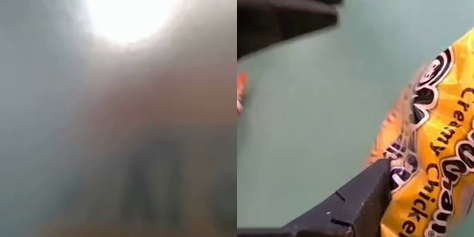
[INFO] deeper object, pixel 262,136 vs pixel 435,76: Pixel 262,136
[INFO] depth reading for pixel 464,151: 7.7 centimeters
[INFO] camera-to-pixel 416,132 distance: 8.7 centimeters
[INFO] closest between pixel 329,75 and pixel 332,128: Pixel 332,128
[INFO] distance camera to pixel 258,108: 42.4 centimeters
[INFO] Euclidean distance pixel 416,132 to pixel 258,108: 37.2 centimeters
